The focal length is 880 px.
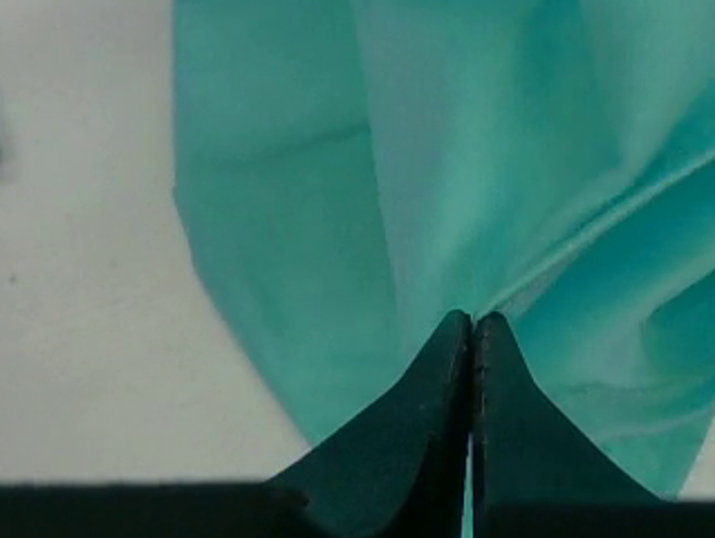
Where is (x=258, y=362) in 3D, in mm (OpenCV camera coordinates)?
(-45, 43, 427)

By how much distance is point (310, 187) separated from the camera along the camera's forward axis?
0.393 meters

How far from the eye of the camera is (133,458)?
43.0 cm

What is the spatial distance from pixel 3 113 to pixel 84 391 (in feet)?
0.447

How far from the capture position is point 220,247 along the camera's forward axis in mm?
424

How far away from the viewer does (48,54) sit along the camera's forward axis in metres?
0.444

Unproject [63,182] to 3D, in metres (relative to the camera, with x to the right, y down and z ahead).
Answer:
(-0.136, -0.041, 0.439)

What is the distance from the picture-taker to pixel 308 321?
413 mm

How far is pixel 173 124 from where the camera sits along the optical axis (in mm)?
432

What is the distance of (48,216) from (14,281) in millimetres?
33

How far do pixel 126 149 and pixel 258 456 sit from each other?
0.159 metres

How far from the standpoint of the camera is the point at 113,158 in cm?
43.9

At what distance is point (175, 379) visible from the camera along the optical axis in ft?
1.414

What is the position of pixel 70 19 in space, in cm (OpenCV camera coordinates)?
(-13.6, -12.1, 44.4)

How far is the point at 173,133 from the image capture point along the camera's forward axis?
43.2 centimetres
